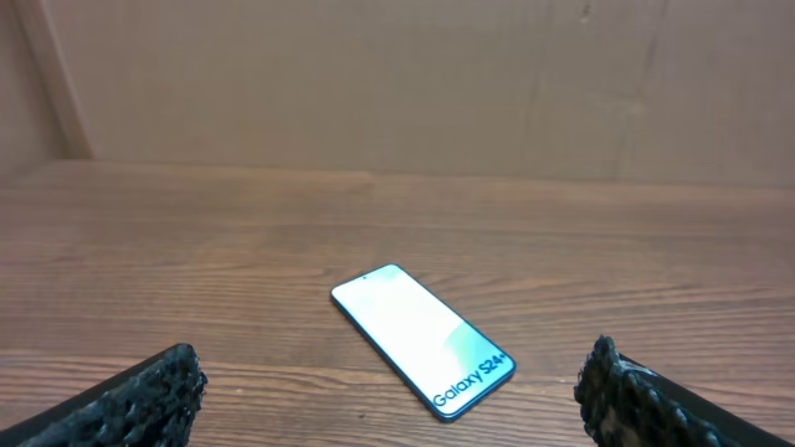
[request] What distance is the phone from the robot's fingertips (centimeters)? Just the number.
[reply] 21.9
